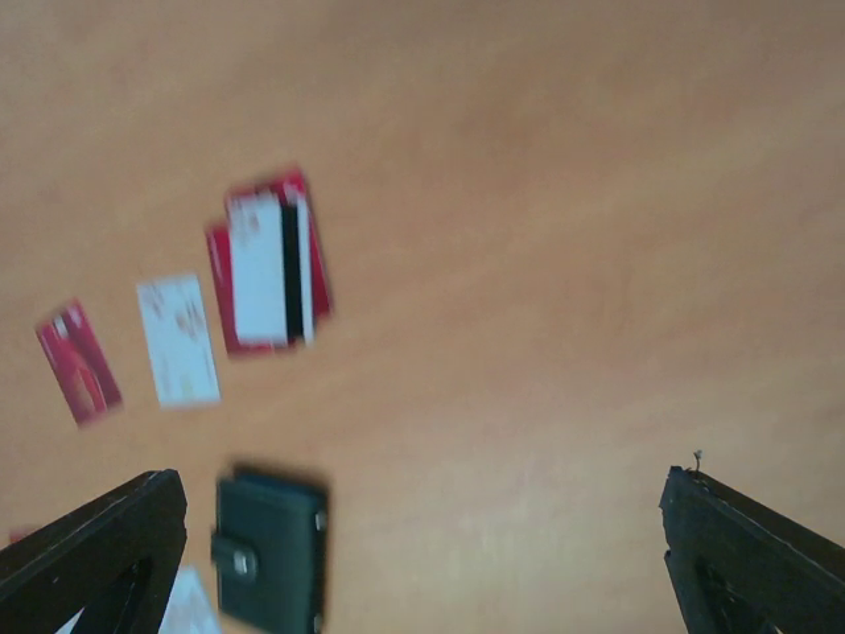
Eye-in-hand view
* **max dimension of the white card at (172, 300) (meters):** 0.088
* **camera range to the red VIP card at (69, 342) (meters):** 0.389
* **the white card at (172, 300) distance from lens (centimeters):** 35.4
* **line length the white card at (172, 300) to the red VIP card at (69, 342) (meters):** 0.107
